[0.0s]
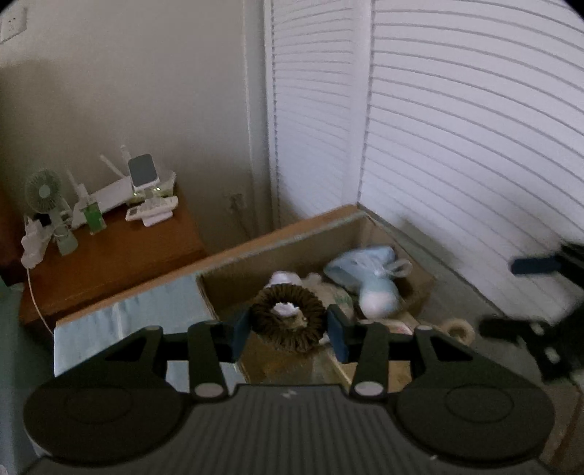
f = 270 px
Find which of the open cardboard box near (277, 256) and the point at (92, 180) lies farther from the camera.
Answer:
The point at (92, 180)
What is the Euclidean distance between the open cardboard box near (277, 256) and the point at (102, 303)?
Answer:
~26.6 cm
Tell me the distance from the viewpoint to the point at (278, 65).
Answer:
~65.5 cm
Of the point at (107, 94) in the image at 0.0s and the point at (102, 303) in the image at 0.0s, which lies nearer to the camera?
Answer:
The point at (102, 303) in the image at 0.0s
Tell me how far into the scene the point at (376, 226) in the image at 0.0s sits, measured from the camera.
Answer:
~33.3 cm
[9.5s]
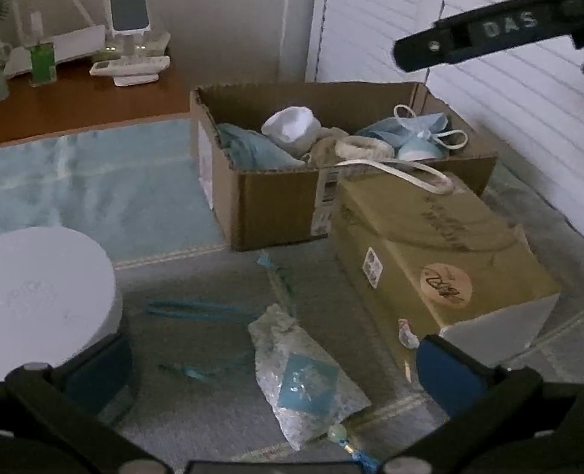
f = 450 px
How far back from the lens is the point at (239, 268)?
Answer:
~30.2 cm
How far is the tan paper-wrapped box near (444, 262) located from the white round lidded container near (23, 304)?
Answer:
~21.0 cm
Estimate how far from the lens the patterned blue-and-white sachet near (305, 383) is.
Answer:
~21.4 cm
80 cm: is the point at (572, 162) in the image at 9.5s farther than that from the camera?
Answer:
No
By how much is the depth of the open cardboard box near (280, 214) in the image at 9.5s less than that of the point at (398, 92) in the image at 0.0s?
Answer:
4.8 cm
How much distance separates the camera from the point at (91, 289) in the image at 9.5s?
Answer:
~18.5 cm
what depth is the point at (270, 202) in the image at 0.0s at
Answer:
~101.3 cm
